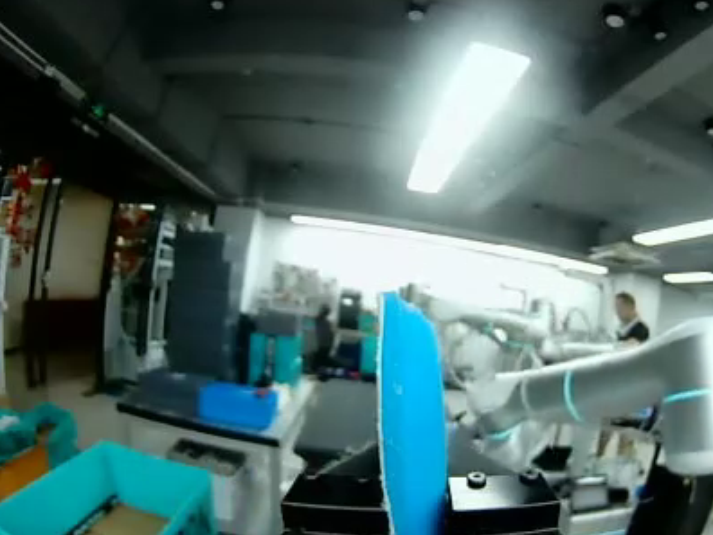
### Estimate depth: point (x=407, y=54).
Roughly 2330 mm from the viewpoint.

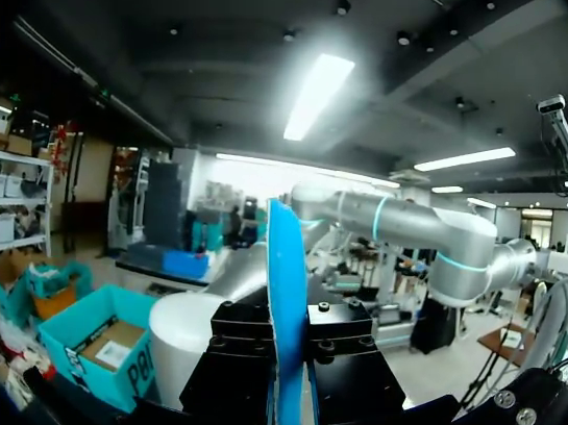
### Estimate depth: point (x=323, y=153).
Roughly 4893 mm from the viewpoint.

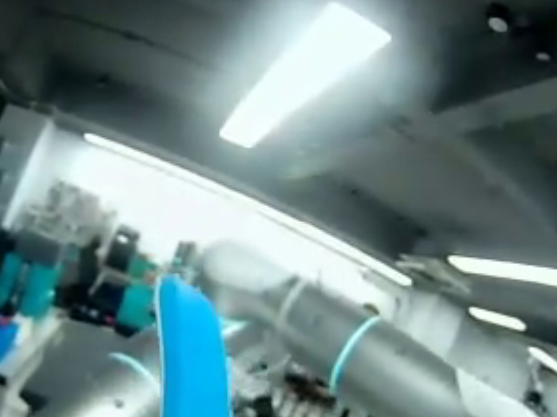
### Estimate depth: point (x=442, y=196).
Roughly 4141 mm from the viewpoint.

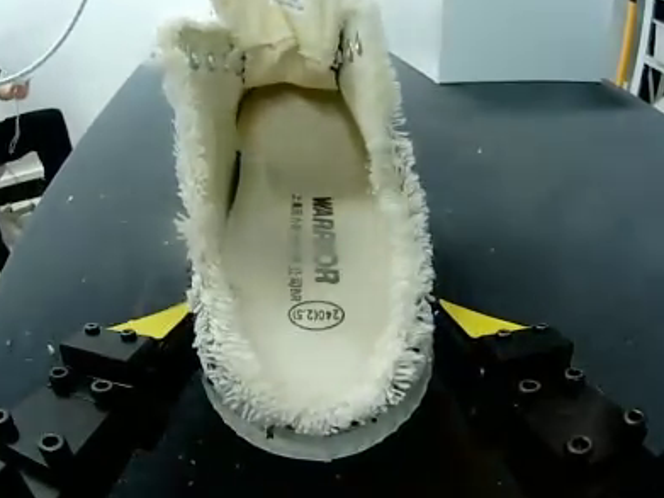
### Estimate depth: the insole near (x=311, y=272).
Roughly 122 mm from the viewpoint.

